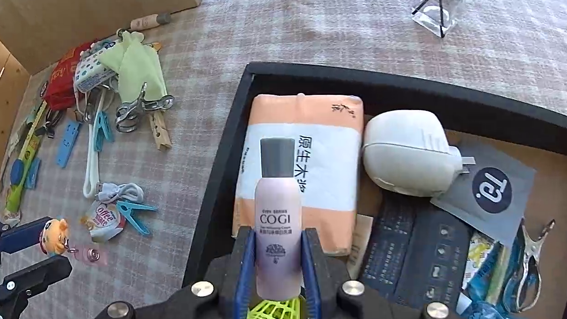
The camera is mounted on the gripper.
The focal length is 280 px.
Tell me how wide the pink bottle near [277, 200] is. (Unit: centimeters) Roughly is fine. 2 cm
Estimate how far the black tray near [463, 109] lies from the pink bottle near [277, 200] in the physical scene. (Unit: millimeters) 160 mm
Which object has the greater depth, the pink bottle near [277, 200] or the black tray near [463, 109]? the black tray
